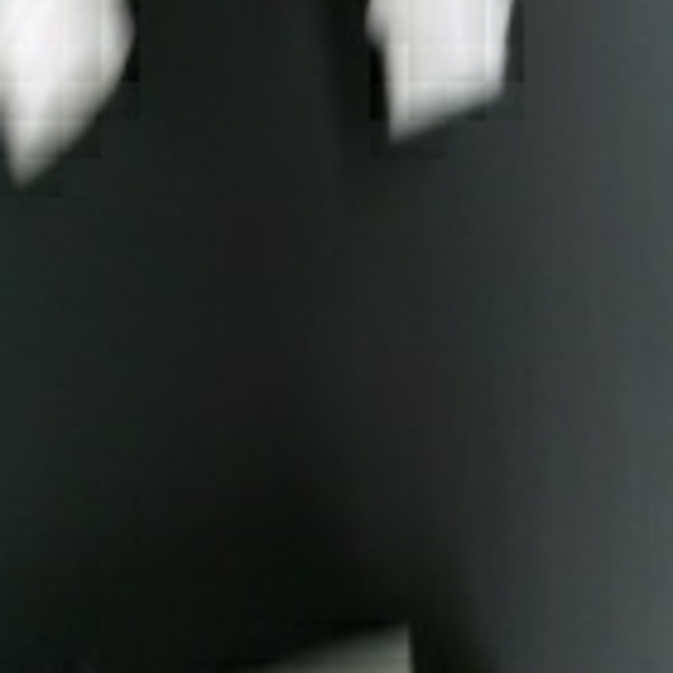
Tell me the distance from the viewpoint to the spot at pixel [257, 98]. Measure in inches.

5.8 inches or so.

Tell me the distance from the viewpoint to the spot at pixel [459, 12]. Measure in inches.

Its depth is about 4.8 inches.

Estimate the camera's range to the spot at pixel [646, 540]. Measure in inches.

The depth is 6.0 inches.

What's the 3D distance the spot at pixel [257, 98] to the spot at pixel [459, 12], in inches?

1.7 inches

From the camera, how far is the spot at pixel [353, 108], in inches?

Roughly 5.8 inches.

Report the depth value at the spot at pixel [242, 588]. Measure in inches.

Depth: 6.1 inches.

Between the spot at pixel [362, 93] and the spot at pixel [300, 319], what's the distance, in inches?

Roughly 1.1 inches in a straight line.

